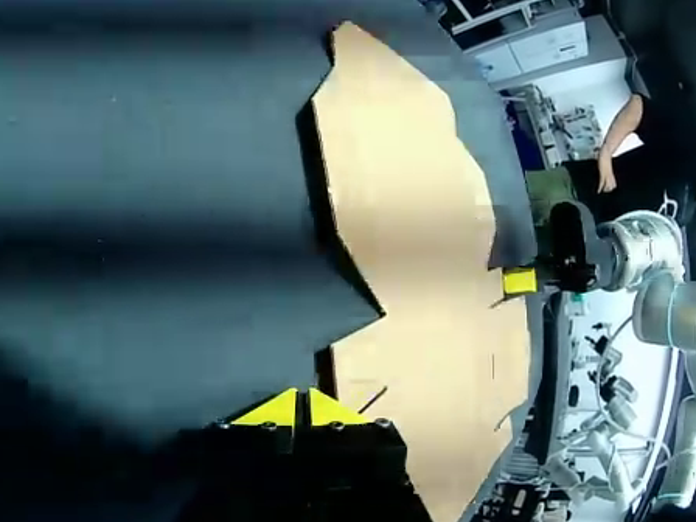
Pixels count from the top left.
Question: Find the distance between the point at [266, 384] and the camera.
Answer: About 0.105 m from the camera.

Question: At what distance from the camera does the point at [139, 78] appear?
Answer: The depth is 0.080 m.

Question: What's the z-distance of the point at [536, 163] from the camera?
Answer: 3.735 m, roughly.

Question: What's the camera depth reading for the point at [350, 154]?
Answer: 0.153 m.

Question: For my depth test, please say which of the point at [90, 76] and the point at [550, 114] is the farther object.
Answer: That would be the point at [550, 114].

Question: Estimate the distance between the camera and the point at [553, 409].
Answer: Roughly 1.113 m from the viewpoint.

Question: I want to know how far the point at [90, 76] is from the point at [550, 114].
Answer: Roughly 5.016 m in a straight line.

